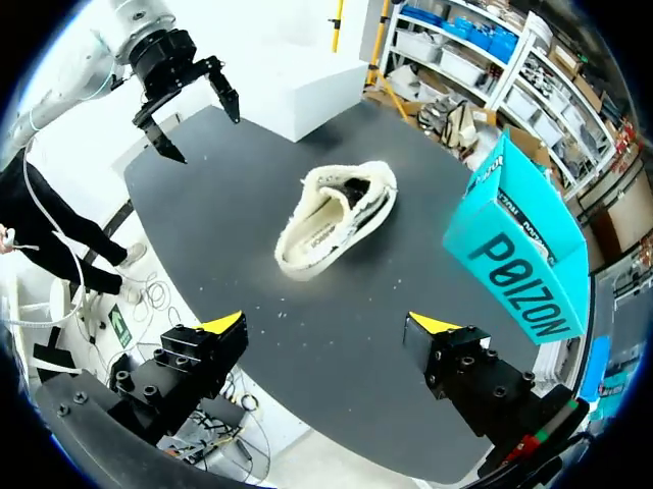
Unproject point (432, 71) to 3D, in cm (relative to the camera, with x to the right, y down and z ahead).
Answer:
(112.0, -179.2, 153.6)

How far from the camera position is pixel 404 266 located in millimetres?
347

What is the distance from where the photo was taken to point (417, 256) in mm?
356

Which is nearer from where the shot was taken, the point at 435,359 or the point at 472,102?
the point at 435,359

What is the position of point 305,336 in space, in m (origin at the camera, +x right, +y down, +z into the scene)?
(-0.030, 0.138, 0.289)

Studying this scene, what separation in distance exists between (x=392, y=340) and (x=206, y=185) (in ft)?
1.465

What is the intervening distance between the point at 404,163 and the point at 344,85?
0.247 metres

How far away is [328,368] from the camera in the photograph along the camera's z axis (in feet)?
0.894

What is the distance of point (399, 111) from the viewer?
1727 millimetres

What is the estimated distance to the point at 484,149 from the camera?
132.9 cm

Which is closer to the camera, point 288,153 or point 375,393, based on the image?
point 375,393

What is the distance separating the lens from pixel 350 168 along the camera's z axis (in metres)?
0.313

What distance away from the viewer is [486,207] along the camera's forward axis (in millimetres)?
247

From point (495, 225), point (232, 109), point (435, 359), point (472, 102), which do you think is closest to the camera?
point (435, 359)

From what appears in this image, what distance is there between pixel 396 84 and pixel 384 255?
2431mm

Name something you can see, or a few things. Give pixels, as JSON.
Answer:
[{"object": "shoebox", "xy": [520, 246]}]

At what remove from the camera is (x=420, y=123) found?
1538 mm
